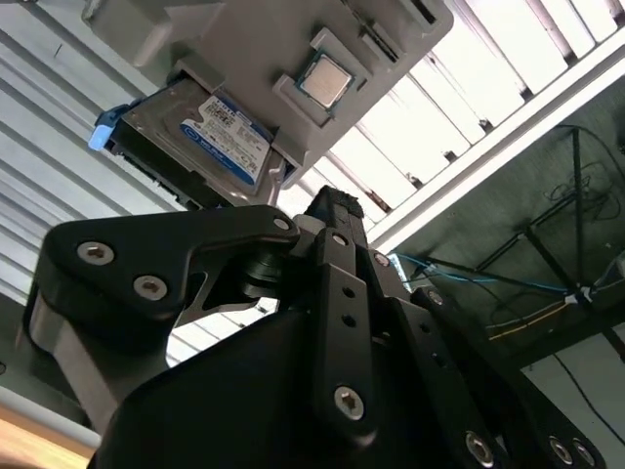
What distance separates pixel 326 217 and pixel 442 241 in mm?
1342

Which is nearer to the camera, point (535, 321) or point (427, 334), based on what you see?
point (427, 334)

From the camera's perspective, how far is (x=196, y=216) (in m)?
0.097

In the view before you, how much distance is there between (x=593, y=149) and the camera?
1197mm

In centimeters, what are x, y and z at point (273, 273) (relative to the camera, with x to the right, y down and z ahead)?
(-1.0, 1.1, 11.0)

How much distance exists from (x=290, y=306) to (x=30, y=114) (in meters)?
0.387

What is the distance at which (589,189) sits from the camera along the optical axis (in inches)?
49.83

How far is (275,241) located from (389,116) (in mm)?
278

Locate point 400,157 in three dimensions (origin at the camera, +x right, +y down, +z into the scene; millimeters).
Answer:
(86, -71, 369)

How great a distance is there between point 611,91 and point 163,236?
56.17 inches

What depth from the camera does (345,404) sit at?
2.54 inches

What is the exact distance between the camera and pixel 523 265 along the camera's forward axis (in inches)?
55.96

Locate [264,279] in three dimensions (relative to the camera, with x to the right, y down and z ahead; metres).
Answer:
(-0.013, 0.013, 0.109)

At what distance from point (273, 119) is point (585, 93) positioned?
27.0cm

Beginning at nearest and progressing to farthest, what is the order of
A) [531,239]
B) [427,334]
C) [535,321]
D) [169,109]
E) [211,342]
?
[427,334] < [169,109] < [211,342] < [531,239] < [535,321]

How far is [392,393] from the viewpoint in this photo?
0.079m

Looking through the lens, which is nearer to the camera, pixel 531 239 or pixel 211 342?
pixel 211 342

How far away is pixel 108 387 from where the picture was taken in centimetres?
6.4

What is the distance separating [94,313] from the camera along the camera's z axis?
68 millimetres

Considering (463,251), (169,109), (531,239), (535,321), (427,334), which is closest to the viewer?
(427,334)

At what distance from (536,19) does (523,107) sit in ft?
0.229

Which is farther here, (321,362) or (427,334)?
(427,334)

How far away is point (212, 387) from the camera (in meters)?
0.063
